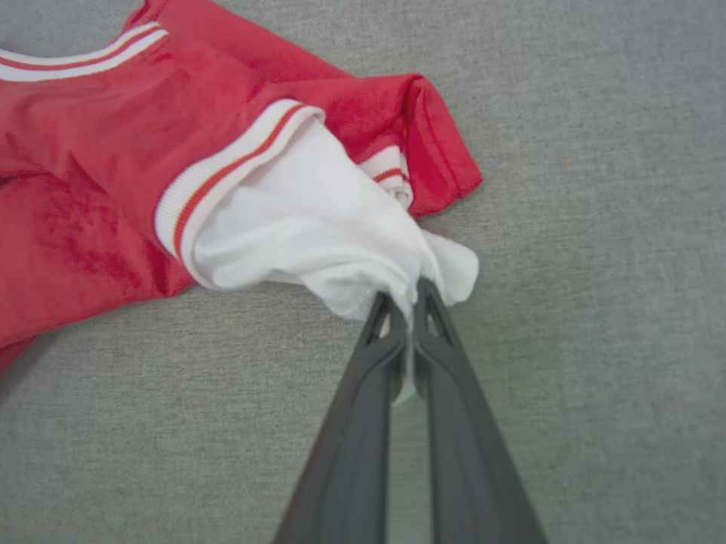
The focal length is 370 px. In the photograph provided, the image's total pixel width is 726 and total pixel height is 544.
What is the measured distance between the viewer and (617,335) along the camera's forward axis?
12.4 cm

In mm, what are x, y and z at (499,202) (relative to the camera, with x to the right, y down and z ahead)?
(53, -27, 140)

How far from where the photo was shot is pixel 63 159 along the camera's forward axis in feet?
0.497

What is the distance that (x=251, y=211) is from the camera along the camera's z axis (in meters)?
0.119

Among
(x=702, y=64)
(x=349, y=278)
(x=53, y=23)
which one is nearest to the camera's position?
(x=349, y=278)

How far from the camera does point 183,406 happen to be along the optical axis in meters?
0.156

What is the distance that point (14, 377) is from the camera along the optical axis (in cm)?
17.6

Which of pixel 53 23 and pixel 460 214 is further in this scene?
pixel 53 23

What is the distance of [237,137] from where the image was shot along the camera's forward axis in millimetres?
125

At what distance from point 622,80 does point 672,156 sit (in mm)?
38

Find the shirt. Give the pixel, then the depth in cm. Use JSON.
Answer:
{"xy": [34, 189], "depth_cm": 17.3}

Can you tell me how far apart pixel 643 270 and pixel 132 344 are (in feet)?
0.671

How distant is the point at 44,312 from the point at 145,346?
0.041m

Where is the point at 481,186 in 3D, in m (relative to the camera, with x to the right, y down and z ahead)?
(0.047, -0.034, 0.143)

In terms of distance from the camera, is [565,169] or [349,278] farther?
[565,169]

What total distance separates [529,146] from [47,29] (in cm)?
28.1

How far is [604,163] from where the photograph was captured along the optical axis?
134 millimetres

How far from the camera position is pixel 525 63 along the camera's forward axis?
0.488 feet
